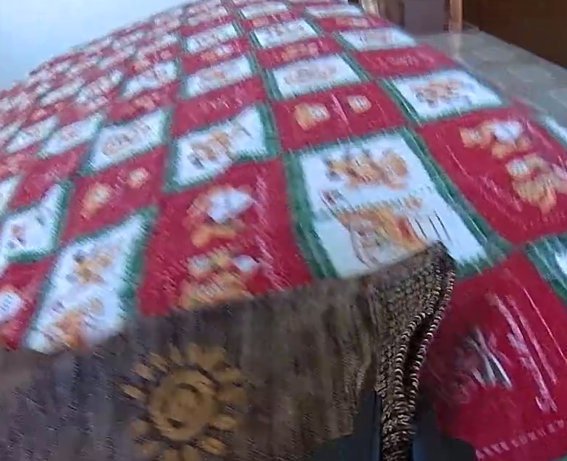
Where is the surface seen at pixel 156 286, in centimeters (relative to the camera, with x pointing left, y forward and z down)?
(7.7, 25.8, 3.1)

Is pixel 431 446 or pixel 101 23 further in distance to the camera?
pixel 101 23

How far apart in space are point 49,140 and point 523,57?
2.23 metres

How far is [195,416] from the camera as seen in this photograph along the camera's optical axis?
0.17m

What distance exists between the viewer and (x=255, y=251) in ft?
0.85

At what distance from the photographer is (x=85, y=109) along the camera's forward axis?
587 millimetres

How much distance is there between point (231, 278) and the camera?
0.807 ft

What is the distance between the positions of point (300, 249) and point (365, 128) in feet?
0.45

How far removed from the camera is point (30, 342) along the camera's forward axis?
257 millimetres

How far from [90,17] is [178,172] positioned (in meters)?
1.95

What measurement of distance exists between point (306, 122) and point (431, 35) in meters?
2.60

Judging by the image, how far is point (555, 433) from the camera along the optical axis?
0.13 m

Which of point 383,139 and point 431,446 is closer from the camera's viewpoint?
point 431,446

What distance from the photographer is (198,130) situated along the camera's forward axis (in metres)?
0.41

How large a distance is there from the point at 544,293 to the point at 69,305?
0.28m

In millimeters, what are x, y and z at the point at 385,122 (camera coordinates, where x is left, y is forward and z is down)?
(-78, 342, -87)

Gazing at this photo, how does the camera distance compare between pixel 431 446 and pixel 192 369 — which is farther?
pixel 192 369

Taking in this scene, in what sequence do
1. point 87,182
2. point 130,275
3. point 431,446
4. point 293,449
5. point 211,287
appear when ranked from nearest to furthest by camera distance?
point 431,446 < point 293,449 < point 211,287 < point 130,275 < point 87,182

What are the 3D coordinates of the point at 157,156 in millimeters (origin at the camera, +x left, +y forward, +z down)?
(117, 393, -68)

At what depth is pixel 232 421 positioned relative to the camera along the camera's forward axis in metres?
0.16

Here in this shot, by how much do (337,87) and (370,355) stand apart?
0.31 meters

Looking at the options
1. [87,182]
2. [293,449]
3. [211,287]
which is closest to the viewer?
[293,449]

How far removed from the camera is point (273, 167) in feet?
1.06
